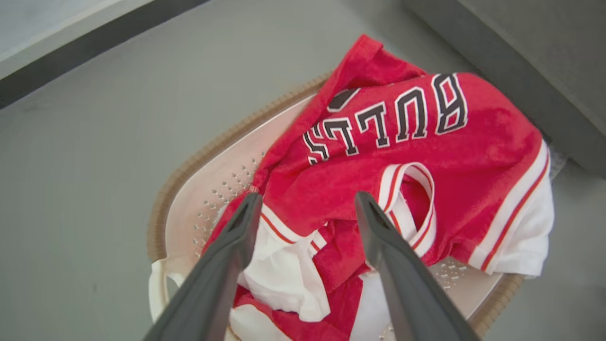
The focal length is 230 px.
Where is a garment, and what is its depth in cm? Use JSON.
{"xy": [407, 135], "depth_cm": 21.3}
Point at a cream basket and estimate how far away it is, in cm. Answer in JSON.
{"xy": [213, 176], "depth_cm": 21.9}
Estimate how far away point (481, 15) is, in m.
0.306
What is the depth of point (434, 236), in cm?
21.0
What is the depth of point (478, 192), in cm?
19.5
